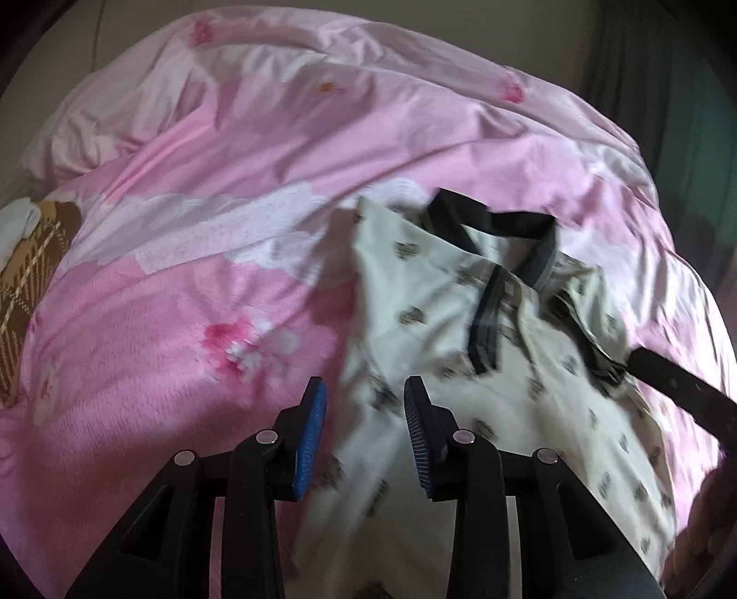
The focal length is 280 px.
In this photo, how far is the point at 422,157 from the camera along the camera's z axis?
0.31m

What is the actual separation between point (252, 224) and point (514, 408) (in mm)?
253

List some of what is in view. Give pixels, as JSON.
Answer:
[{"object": "dark curtain", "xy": [682, 115]}]

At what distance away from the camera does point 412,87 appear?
0.33 meters

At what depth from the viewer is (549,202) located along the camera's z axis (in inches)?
13.28

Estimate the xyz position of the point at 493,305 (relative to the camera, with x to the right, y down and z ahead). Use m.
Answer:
(0.103, -0.006, 0.212)

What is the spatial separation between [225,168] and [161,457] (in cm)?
31.2

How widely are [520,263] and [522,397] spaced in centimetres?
15.8

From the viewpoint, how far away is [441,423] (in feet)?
0.28

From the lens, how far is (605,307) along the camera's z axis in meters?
0.24

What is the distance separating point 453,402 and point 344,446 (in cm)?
6.8

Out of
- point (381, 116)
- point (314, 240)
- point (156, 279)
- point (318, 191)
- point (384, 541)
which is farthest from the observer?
point (381, 116)

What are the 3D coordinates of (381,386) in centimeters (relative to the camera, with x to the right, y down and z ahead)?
(0.9, 4.0, 15.3)

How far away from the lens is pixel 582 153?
426 millimetres

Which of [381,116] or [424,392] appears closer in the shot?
[424,392]

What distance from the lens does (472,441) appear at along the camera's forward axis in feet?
0.24

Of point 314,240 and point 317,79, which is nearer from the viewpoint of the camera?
point 314,240

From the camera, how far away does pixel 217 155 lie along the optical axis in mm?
293
